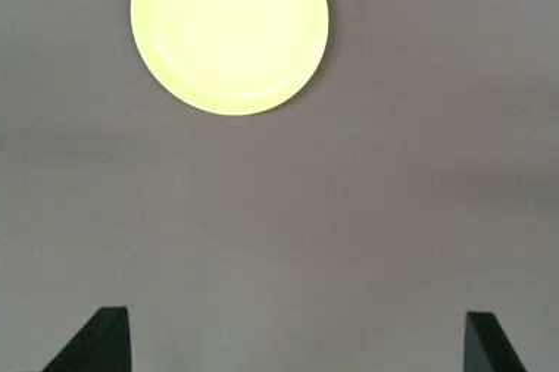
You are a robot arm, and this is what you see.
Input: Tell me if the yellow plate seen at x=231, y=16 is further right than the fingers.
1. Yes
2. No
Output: 2.
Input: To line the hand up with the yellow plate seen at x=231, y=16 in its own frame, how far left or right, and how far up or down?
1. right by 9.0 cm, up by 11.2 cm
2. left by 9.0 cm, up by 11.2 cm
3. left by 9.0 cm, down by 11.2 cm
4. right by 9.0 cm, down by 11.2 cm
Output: 2.
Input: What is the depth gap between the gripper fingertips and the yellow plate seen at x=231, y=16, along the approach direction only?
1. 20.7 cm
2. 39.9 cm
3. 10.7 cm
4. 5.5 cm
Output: 2.
